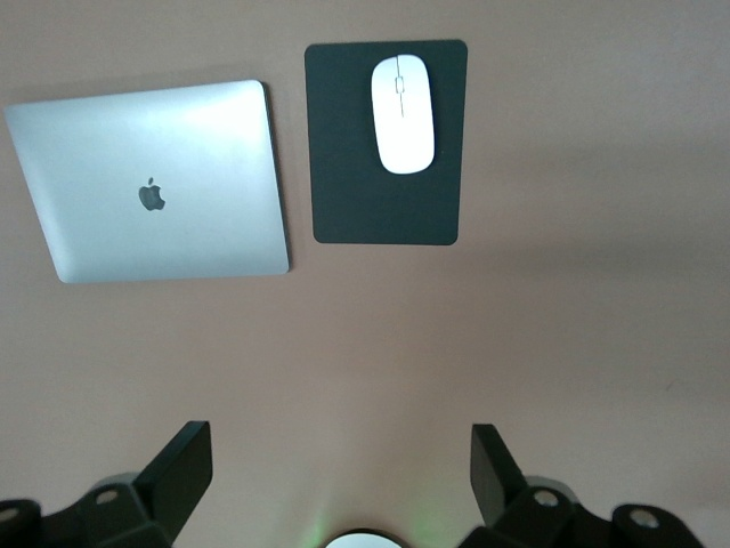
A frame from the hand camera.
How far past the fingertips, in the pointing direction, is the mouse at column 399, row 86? Around 28.9 cm forward.
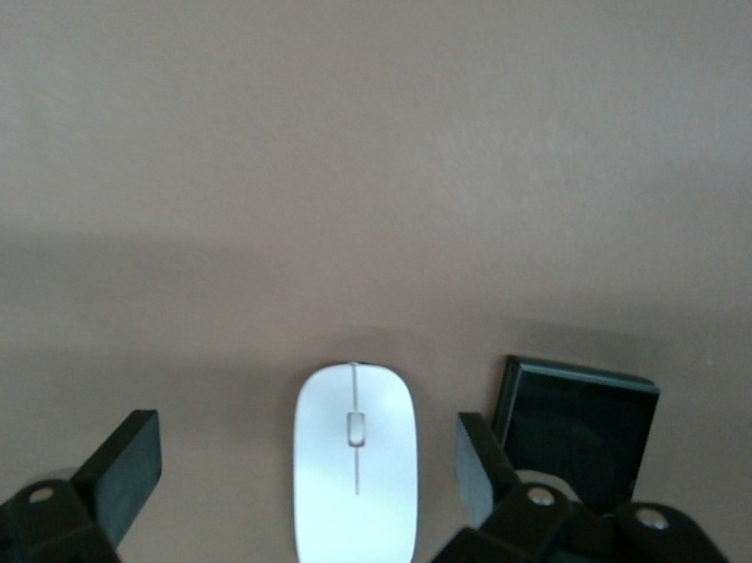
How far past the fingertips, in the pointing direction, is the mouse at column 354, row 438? Around 6.8 cm forward.
